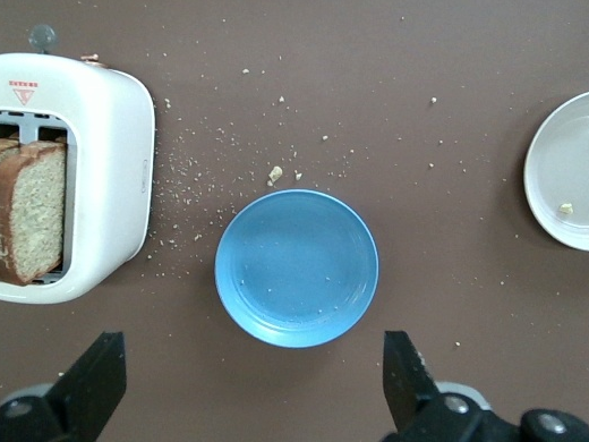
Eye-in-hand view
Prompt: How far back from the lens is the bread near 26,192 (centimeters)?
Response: 32.7

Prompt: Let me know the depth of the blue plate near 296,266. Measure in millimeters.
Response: 549

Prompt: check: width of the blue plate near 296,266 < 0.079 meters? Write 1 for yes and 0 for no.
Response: 0

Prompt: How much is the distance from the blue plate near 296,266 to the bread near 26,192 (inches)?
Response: 12.7

